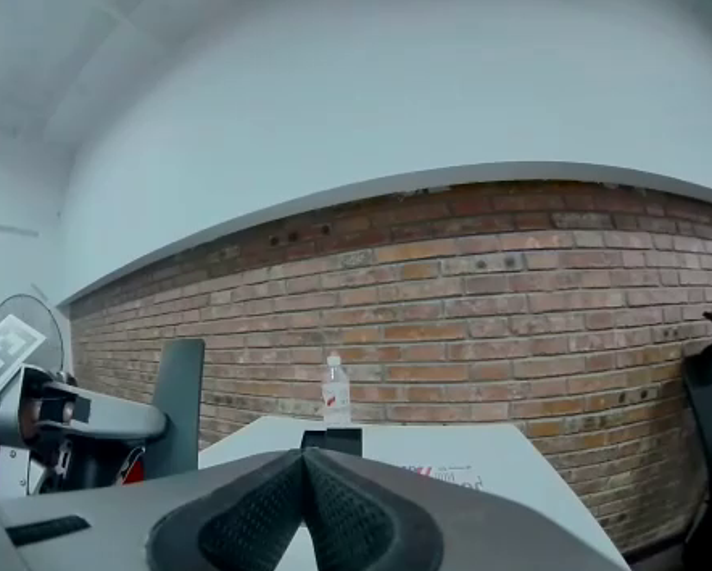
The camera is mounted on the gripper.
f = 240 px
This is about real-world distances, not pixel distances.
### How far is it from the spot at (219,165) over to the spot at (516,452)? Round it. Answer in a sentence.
Measured in 3D, the distance from the spot at (219,165) to the spot at (516,452) is 123 centimetres.

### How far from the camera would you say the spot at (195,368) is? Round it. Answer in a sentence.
The distance from the camera to the spot at (195,368) is 18 centimetres.

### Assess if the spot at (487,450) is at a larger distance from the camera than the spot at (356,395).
No.

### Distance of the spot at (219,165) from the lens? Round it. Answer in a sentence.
The z-distance from the camera to the spot at (219,165) is 79 centimetres.

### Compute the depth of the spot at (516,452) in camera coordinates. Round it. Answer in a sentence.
The image puts the spot at (516,452) at a depth of 44 centimetres.

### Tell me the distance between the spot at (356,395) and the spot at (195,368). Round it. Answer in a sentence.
The Euclidean distance from the spot at (356,395) to the spot at (195,368) measures 60 centimetres.

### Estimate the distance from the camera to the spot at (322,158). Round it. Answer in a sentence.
Seen from the camera, the spot at (322,158) lies at a depth of 69 centimetres.

